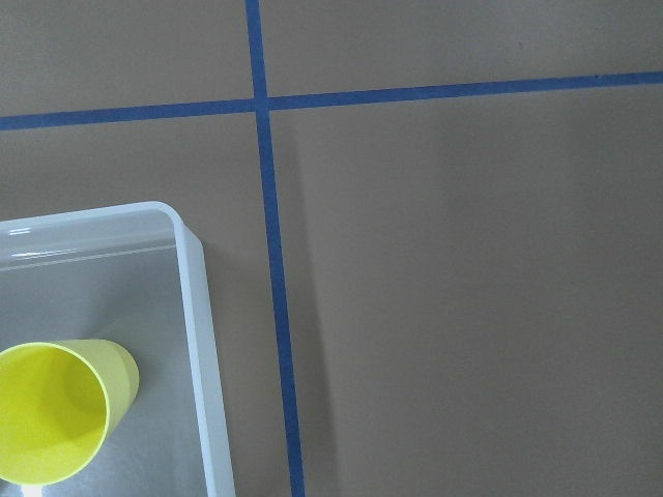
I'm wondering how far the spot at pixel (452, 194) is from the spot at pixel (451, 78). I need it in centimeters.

My estimate is 9 cm.

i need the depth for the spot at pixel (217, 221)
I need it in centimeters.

Its depth is about 36 cm.

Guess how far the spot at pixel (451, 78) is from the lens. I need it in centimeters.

Roughly 39 cm.

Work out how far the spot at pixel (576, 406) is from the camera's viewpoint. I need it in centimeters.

Roughly 38 cm from the viewpoint.

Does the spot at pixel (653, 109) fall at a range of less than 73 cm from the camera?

Yes.

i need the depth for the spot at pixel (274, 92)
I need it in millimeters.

The spot at pixel (274, 92) sits about 374 mm away.

